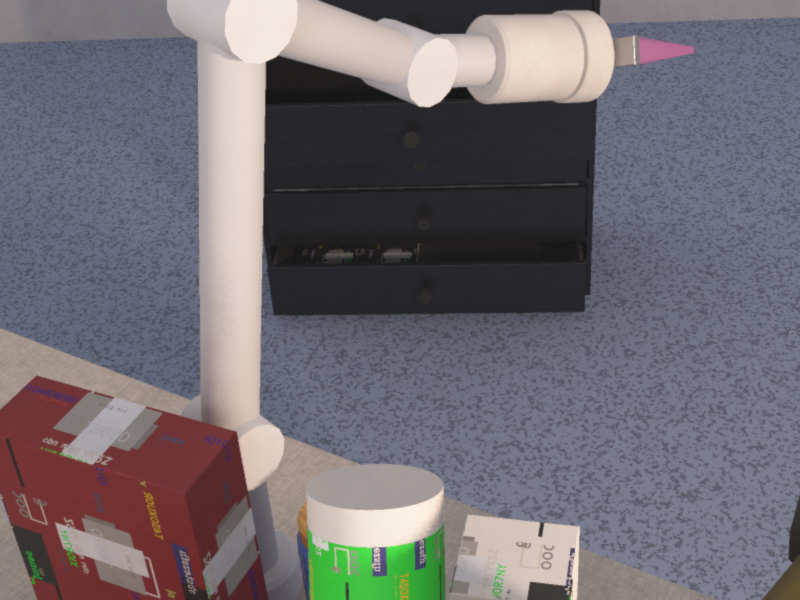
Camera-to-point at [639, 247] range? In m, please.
It's 2.55 m away.

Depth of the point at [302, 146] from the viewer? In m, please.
Roughly 2.09 m.

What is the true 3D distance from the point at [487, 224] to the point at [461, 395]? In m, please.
The distance is about 0.34 m.

